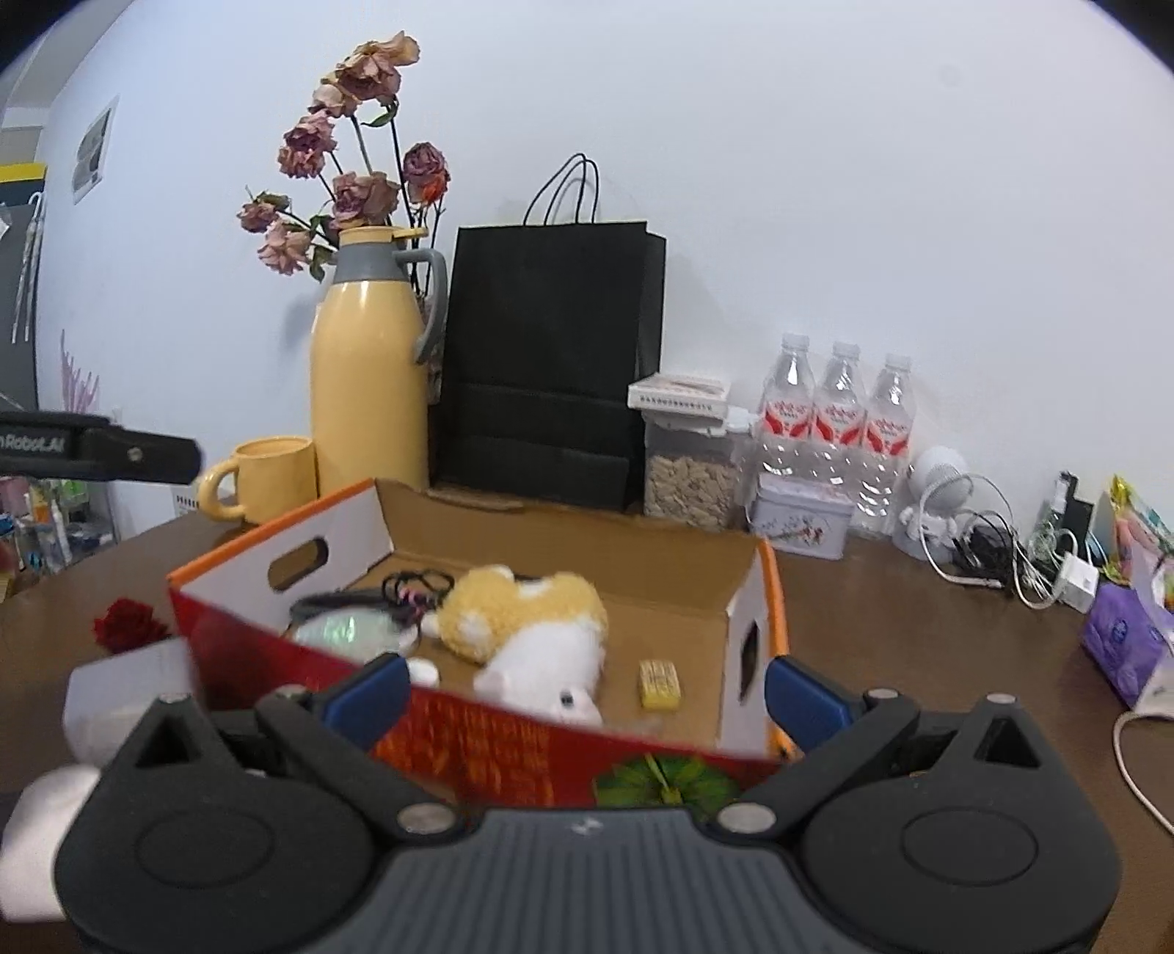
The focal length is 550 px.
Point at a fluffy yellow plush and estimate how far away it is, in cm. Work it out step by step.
Location: (486, 607)
Endpoints: (422, 631), (592, 585)
Size in pixels = √((592 - 422)² + (631 - 585)²) = 176 px
True size ≈ 10.8 cm
Distance from the camera = focal length · true size / size in pixels = 550 · 10.8 / 176 = 33.8 cm
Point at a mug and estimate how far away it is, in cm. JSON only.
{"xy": [275, 472], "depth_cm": 49.5}
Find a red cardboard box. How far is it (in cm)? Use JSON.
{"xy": [690, 597], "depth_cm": 40.5}
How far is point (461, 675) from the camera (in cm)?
31.1
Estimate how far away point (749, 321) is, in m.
0.61
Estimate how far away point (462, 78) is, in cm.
59.7
